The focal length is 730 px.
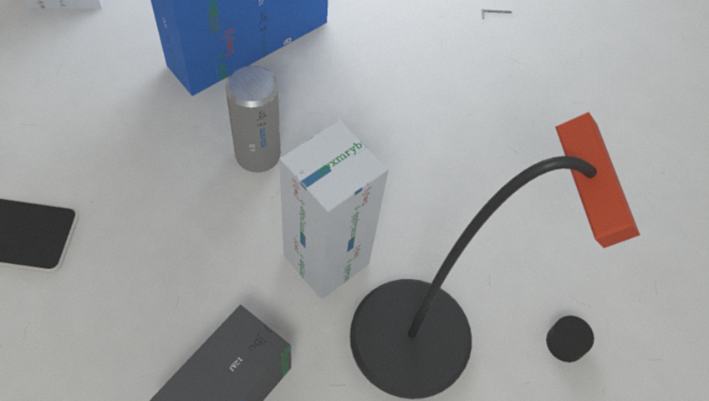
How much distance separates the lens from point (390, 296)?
756mm

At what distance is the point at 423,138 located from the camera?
2.880ft

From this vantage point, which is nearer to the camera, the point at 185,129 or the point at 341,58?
the point at 185,129

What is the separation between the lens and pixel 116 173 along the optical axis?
826mm

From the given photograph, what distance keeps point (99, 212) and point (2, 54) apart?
0.871ft

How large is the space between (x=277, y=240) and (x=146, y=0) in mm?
393

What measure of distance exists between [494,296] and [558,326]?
2.90 inches

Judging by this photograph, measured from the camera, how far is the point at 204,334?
74.1cm

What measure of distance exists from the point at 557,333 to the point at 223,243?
1.196 ft

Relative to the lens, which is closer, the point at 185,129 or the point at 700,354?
the point at 700,354

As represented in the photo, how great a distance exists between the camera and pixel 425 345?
0.73 m

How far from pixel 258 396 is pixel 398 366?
0.460 ft

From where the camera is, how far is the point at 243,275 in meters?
0.78

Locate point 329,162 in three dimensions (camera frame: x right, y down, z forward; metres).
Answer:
(-0.021, -0.032, 0.618)

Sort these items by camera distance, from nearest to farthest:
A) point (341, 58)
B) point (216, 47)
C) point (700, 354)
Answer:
point (700, 354)
point (216, 47)
point (341, 58)

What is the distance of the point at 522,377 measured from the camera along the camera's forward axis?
0.74 metres

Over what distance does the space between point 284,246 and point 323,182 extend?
0.18 meters

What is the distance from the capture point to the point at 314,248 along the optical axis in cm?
68.2

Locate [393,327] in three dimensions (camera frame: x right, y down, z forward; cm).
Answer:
(4.0, 13.0, 73.9)

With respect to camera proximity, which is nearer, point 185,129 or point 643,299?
point 643,299

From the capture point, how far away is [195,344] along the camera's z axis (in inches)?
28.96

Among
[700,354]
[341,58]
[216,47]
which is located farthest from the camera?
[341,58]

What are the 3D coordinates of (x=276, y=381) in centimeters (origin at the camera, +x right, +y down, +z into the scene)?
(-7.6, 17.6, 70.8)
